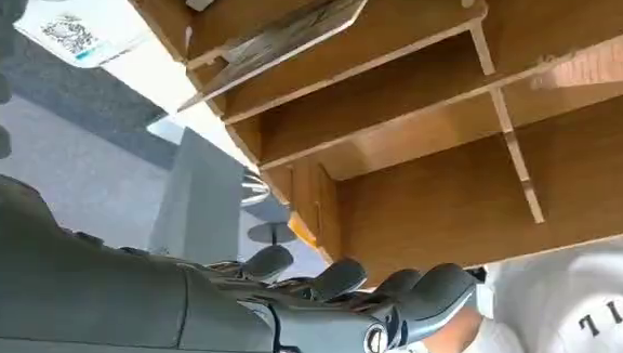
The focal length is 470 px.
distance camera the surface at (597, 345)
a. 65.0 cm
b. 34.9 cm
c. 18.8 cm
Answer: a. 65.0 cm
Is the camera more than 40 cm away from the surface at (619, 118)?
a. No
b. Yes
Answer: a. No
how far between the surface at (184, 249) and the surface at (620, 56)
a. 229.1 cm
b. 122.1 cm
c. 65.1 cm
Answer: b. 122.1 cm
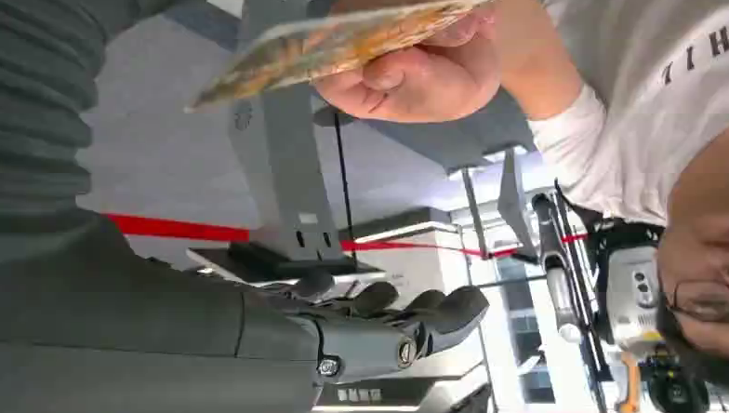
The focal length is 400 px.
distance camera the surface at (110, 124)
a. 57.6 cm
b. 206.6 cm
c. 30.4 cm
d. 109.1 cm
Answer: b. 206.6 cm
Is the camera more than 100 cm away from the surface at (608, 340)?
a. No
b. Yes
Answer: b. Yes
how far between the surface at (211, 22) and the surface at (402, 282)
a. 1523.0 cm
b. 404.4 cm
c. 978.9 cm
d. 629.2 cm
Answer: b. 404.4 cm
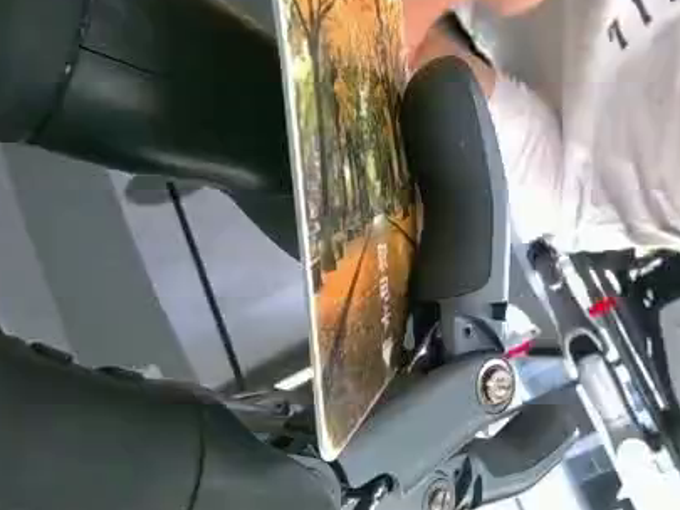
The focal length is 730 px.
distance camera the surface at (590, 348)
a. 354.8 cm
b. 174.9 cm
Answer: b. 174.9 cm
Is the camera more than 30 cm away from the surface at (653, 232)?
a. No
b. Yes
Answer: b. Yes
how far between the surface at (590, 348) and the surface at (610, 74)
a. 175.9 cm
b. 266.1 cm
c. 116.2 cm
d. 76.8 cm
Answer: c. 116.2 cm
